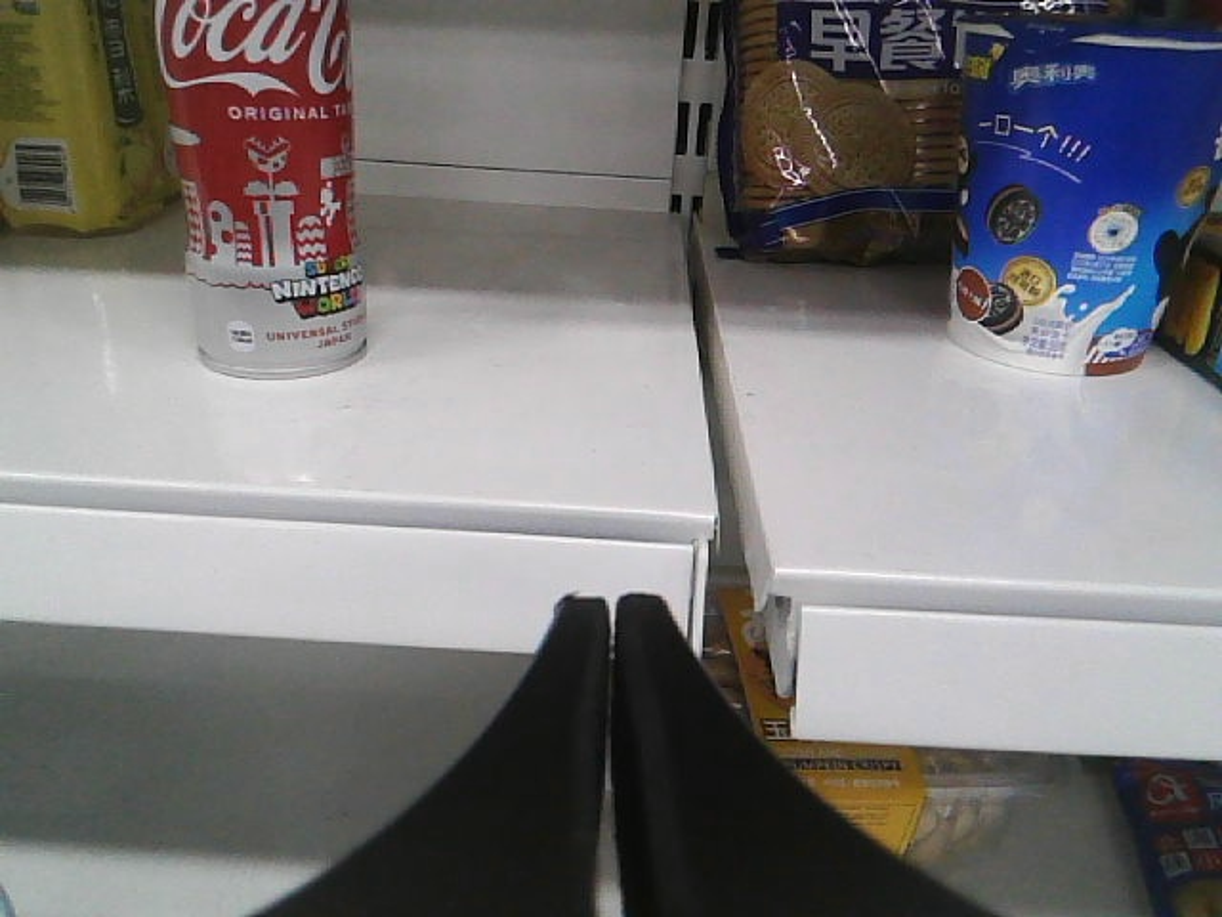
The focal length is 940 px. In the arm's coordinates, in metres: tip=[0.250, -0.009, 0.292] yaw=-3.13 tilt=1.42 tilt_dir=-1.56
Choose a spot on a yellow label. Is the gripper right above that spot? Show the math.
Yellow label: pixel (871, 784)
Going straight down, the gripper lands at: (589, 844)
Gap right in the picture ≈ 0.135 m
Gap up in the picture ≈ 0.193 m
Picture right, in the arm's axes = (cos(yaw), sin(yaw)) = (cos(-3.13), sin(-3.13)) = (-1.000, -0.012)
Picture up, in the arm's axes = (-sin(yaw), cos(yaw)) = (0.012, -1.000)
Move = gap right × picture right + gap up × picture up = 0.135 × (-1.000, -0.012) + 0.193 × (0.012, -1.000) = (-0.133, -0.195) m
New position = tip + move = (0.250, -0.009) + (-0.133, -0.195) = (0.117, -0.204) m
Distance to move = √((-0.133)² + (-0.195)²) = 0.236 m
Lined up (within 0.02 m)? 0.236 ≥ 0.02, so no
